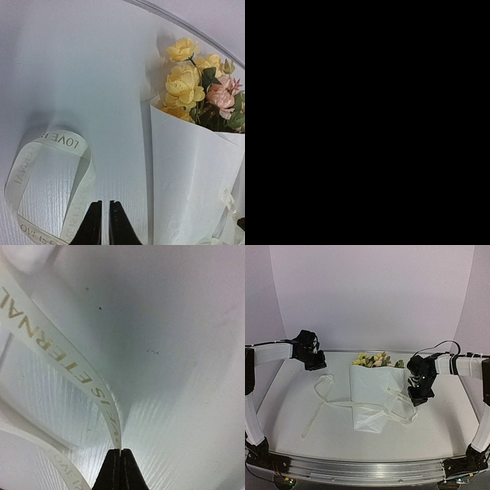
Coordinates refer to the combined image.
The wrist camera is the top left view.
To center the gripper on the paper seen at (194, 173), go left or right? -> Right.
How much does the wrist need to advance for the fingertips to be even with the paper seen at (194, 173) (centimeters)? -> Approximately 8.8 cm.
